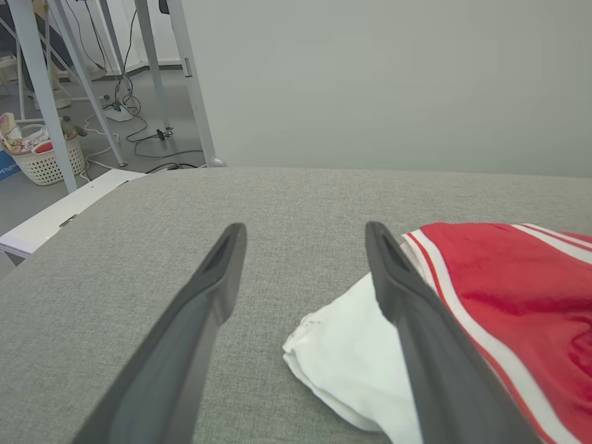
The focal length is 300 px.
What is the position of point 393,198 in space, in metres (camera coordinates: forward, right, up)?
(0.314, 0.101, 0.025)

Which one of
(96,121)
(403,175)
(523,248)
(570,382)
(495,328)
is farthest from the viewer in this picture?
(96,121)

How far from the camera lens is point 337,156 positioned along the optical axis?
62.1 centimetres

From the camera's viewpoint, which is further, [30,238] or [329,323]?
[30,238]

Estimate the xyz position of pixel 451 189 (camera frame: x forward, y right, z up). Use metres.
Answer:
(0.328, 0.169, 0.036)

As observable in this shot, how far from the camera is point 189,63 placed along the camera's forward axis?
22.24 inches

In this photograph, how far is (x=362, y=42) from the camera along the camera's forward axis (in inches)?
19.00

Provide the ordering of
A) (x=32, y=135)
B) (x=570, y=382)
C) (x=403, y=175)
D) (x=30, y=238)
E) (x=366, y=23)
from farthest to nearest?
1. (x=32, y=135)
2. (x=30, y=238)
3. (x=366, y=23)
4. (x=403, y=175)
5. (x=570, y=382)

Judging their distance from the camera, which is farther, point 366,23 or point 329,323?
point 366,23

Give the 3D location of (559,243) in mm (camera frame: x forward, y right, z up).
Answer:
(201, 178, -15)

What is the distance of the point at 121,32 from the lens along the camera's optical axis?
7.218ft

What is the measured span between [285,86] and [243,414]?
1.736ft

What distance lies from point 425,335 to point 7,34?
2.586 meters

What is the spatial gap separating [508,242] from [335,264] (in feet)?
0.401

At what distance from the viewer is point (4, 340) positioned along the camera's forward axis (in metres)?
0.211

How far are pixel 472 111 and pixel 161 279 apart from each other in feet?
1.803

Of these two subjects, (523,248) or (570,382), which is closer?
(570,382)

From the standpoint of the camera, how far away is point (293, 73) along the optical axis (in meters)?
0.537

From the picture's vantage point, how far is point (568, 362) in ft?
0.512

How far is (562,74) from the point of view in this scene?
1.483ft

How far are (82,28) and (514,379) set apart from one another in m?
2.685

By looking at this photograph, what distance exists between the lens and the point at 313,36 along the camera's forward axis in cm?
49.2

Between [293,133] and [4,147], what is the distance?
1195 mm
